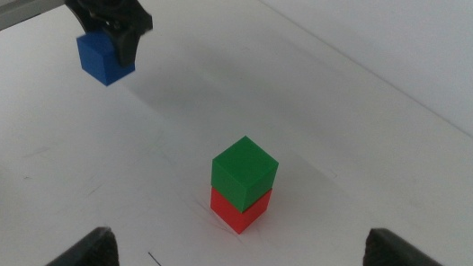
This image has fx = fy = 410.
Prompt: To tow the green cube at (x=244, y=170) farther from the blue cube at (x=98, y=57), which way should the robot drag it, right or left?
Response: right

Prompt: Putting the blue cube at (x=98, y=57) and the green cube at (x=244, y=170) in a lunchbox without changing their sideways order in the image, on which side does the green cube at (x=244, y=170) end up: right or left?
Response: right

